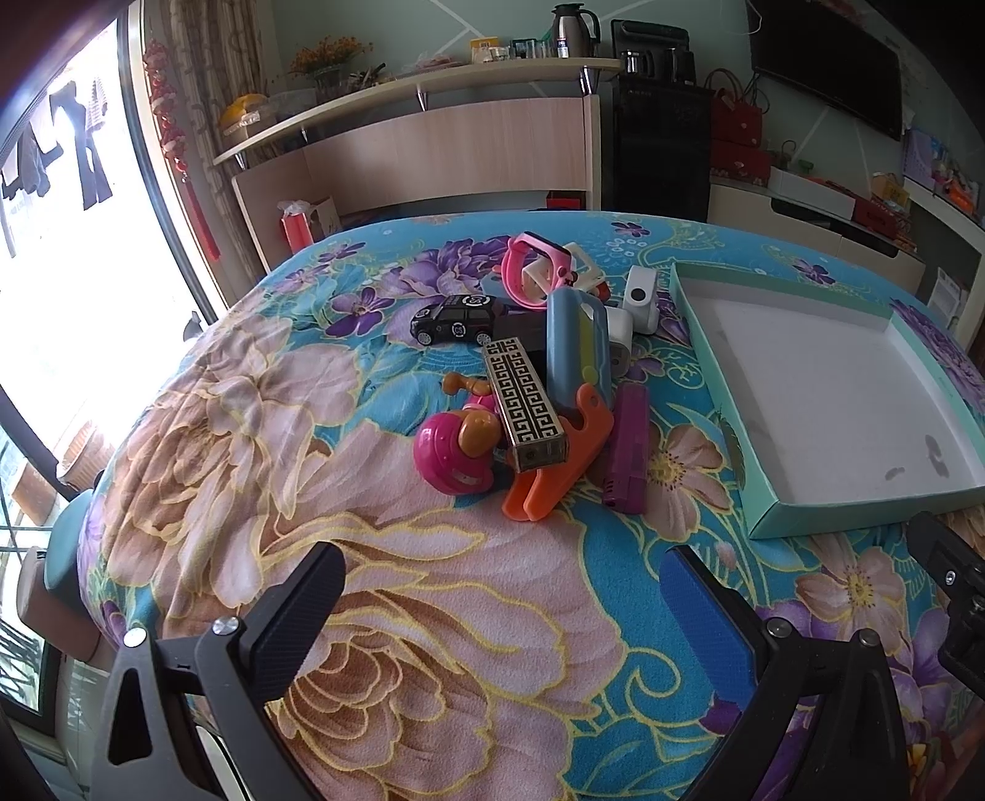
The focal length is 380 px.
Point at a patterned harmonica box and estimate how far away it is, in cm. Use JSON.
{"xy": [524, 401], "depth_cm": 15.5}
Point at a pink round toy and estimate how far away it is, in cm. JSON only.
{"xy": [453, 453], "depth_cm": 16.0}
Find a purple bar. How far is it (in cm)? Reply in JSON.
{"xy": [628, 450], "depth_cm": 17.9}
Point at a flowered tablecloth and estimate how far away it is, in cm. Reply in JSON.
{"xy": [394, 617], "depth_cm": 14.5}
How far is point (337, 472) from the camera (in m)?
0.195
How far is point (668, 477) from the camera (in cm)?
17.5
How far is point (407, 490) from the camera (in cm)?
18.7
